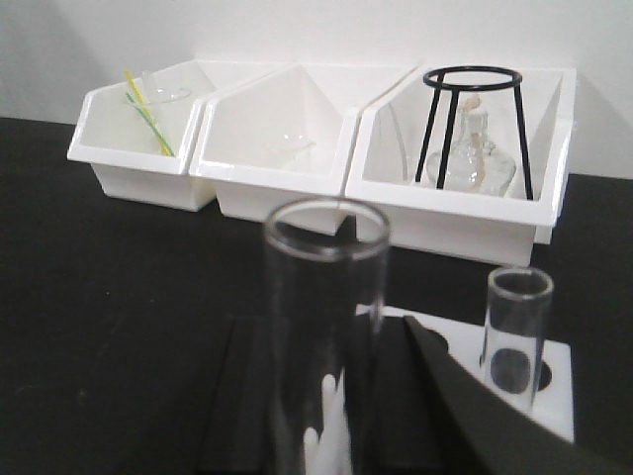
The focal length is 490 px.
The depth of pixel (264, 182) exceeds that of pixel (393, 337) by 0.33 m.
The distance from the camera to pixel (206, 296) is 0.38 m.
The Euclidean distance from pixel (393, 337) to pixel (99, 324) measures 0.32 m.
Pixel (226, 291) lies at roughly 0.39 m from the camera.
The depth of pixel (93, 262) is 0.44 m.
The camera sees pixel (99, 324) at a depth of 0.36 m.
